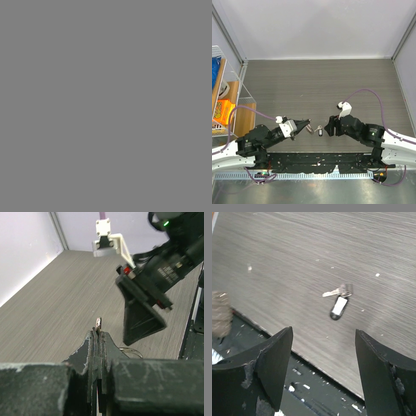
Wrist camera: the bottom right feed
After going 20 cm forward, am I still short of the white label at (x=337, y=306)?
no
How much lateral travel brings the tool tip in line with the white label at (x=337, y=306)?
right: 2.1 cm
